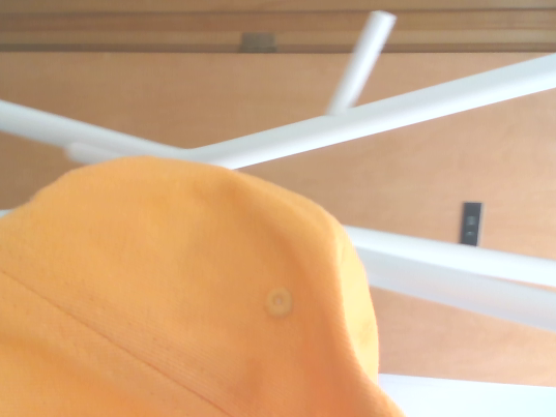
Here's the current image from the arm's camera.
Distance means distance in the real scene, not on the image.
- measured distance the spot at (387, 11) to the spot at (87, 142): 4.5 feet
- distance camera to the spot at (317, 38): 5.5 feet
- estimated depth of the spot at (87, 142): 1.3 feet
